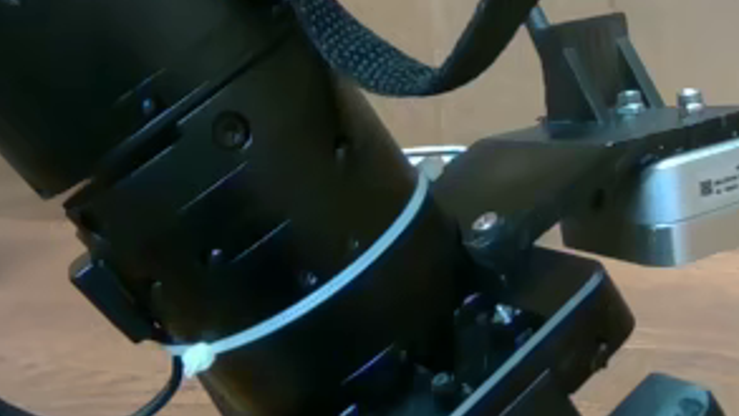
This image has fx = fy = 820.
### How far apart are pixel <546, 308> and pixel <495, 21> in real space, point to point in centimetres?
Approximately 4.7 cm

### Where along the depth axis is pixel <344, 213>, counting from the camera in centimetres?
Approximately 13.8 cm

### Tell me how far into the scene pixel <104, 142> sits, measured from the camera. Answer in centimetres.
Approximately 12.9 cm

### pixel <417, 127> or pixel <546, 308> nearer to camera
Pixel <546, 308>

